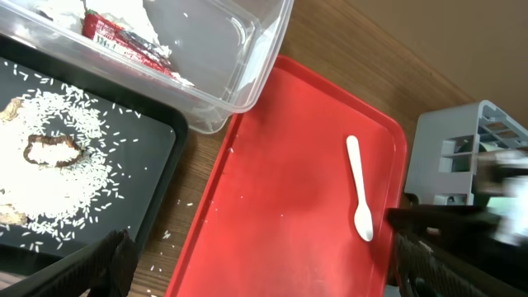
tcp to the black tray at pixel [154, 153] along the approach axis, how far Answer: Measured along the approach axis, the fingertips are short of the black tray at pixel [154, 153] by 20.5 cm.
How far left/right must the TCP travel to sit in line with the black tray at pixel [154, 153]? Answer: Compared with the fingertips, the black tray at pixel [154, 153] sits off to the side by 12.7 cm to the left.
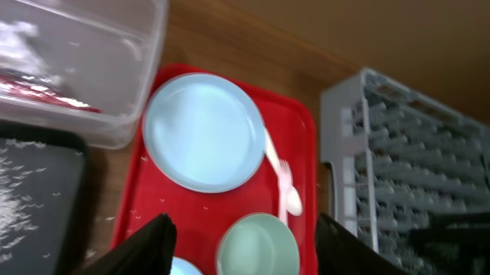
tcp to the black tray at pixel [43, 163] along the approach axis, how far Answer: Measured along the approach axis, the fingertips are short of the black tray at pixel [43, 163] by 17.5 cm.
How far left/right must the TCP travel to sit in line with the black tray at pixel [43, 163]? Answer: Compared with the fingertips, the black tray at pixel [43, 163] sits off to the side by 23.8 cm to the left.
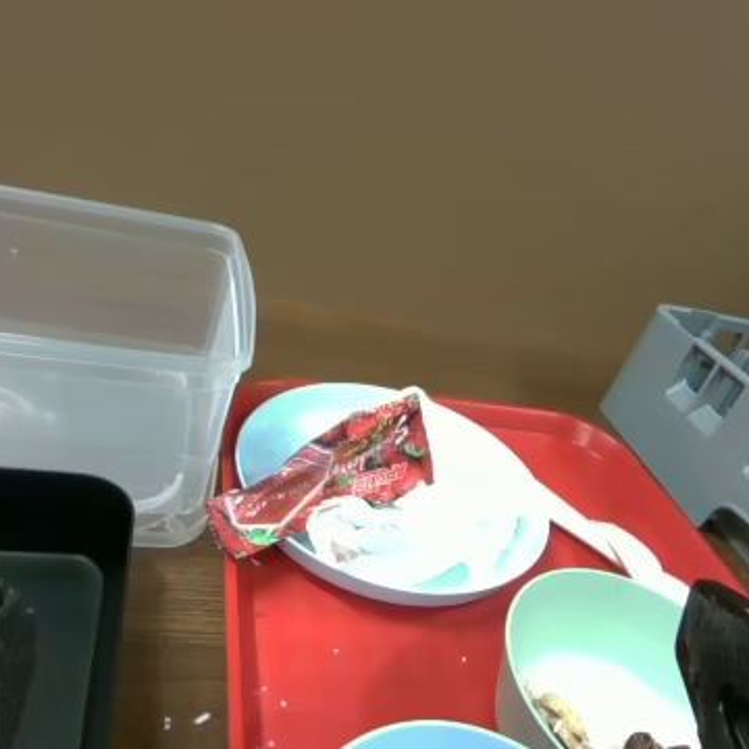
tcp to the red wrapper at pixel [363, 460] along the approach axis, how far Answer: Measured along the approach axis, the fingertips are short of the red wrapper at pixel [363, 460] by 22.8 cm.
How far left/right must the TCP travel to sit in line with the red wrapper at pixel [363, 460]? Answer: Compared with the fingertips, the red wrapper at pixel [363, 460] sits off to the side by 0.3 cm to the right.
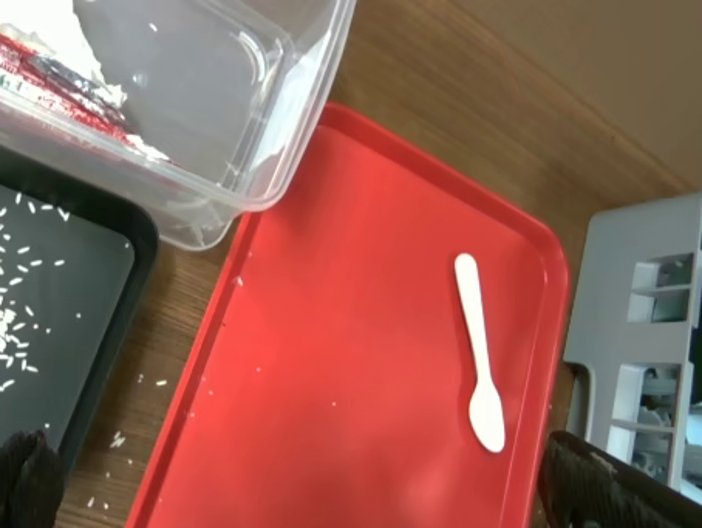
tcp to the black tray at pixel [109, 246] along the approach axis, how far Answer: Measured along the approach axis, the fingertips are short of the black tray at pixel [109, 246] by 22.2 cm.
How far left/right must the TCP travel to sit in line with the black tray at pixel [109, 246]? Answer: Compared with the fingertips, the black tray at pixel [109, 246] sits off to the side by 12.1 cm to the left.
